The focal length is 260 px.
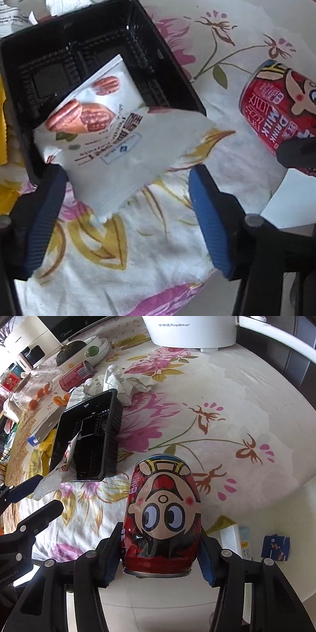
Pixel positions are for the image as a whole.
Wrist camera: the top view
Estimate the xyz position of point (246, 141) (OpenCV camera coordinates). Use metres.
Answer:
(0.069, -0.011, 0.197)

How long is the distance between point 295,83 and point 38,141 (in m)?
0.170

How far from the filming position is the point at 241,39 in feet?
0.800

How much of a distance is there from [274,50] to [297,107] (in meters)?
0.131

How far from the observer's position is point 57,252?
0.151 metres

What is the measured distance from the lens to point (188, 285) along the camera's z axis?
0.167m

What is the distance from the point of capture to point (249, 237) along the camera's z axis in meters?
0.078

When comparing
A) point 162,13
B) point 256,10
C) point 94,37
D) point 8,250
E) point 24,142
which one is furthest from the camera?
point 256,10

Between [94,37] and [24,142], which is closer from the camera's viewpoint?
[24,142]

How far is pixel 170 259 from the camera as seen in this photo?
162 millimetres

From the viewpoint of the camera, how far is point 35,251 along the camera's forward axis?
0.077 m

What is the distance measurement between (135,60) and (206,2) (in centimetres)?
14.5

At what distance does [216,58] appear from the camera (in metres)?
0.226

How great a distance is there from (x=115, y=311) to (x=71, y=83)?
0.513 feet

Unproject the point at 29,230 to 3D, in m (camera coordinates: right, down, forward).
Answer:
(-0.040, 0.025, 0.076)

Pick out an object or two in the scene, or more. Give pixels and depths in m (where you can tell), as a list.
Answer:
- white nut packet [112, 130]
- black plastic tray [94, 48]: 0.183 m

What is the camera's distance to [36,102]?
0.160 m

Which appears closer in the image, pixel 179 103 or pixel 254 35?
pixel 179 103
